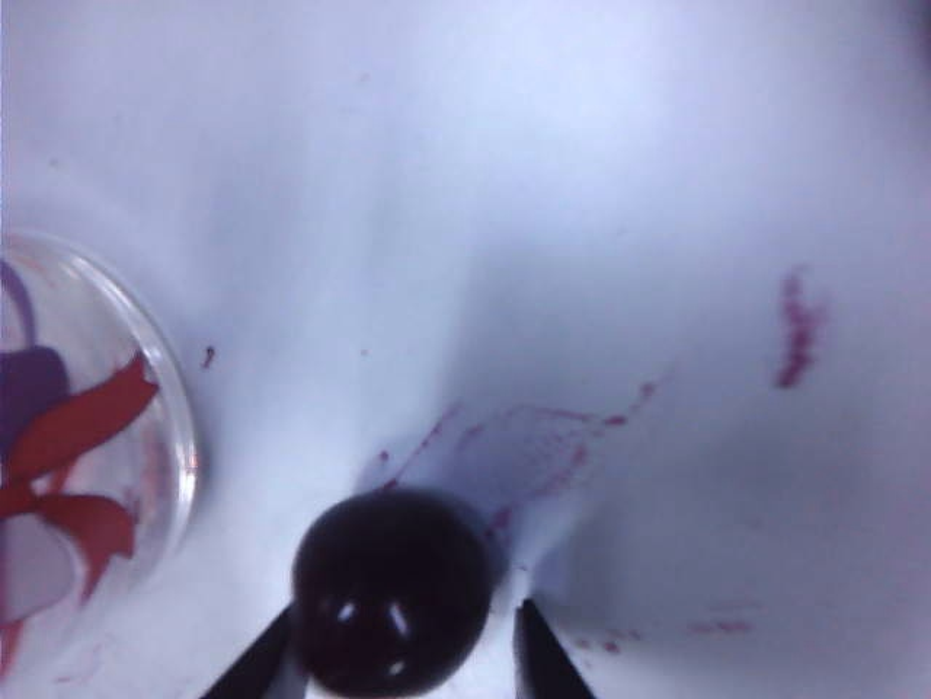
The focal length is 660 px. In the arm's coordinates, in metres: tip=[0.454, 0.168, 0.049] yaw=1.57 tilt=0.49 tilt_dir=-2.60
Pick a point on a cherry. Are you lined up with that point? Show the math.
Cherry: at (390, 590)
Spot straight below the gripper: (412, 605)
Offset right in the picture ≈ 0.000 m
Offset up in the picture ≈ 0.006 m
Picture right, in the arm's axes = (cos(yaw), sin(yaw)) = (cos(1.57), sin(1.57)) = (0.001, 1.000)
Picture up, in the arm's axes = (-sin(yaw), cos(yaw)) = (-1.000, 0.001)
Move = offset right × picture right + offset up × picture up = 0.000 × (0.001, 1.000) + 0.006 × (-1.000, 0.001) = (-0.006, 0.000) m
Target = tip + move = (0.454, 0.168) + (-0.006, 0.000) = (0.448, 0.168) m
Length of the move = √((-0.006)² + 0.000²) = 0.006 m
Lined up (within 0.02 m)? 0.006 < 0.02, so yes
